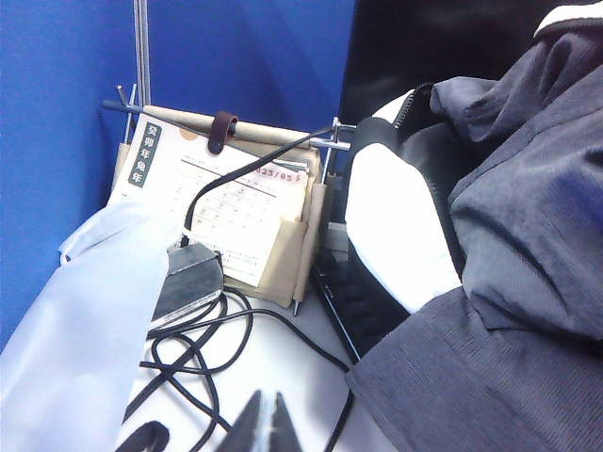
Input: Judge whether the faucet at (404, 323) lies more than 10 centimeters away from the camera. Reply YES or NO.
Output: no faucet in view
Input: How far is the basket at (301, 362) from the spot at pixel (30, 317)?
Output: can't see any basket
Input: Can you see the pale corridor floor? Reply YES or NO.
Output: NO
